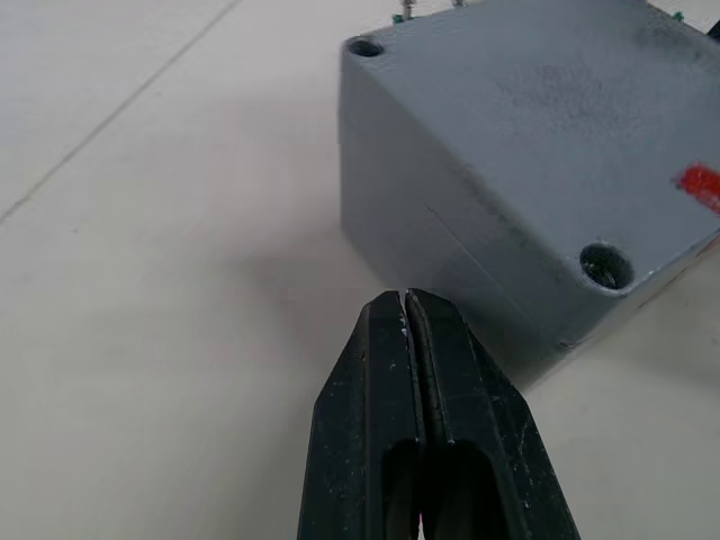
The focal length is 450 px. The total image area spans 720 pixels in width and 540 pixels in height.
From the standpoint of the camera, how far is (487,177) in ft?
0.226

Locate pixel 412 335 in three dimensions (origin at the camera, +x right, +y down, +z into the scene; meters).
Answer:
(0.010, 0.012, 0.080)

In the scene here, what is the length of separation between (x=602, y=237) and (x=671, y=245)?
0.011 m

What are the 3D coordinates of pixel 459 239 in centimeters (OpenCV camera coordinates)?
(1.8, -0.5, 7.9)

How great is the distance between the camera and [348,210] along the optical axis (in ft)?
0.392

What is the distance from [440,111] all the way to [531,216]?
0.084 ft

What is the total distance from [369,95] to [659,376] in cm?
9.9

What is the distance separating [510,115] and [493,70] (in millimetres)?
14

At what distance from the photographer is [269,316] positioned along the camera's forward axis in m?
0.115

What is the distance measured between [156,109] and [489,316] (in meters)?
0.143

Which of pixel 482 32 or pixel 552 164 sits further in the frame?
pixel 482 32

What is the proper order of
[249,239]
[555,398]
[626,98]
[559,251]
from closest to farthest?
[559,251], [626,98], [555,398], [249,239]

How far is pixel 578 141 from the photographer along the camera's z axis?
76mm

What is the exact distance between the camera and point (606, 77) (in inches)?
3.49

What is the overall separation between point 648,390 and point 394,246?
73 millimetres

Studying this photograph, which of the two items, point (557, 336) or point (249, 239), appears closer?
point (557, 336)

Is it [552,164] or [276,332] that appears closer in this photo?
[552,164]

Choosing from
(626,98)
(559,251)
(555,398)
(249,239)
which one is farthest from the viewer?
(249,239)

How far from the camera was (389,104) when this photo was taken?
3.17 inches

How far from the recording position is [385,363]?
0.067 meters

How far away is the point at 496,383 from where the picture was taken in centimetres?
6.8

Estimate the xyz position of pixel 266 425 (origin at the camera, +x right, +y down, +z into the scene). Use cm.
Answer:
(-2.1, 3.5, 10.0)

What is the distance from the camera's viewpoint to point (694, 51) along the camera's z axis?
0.096 metres
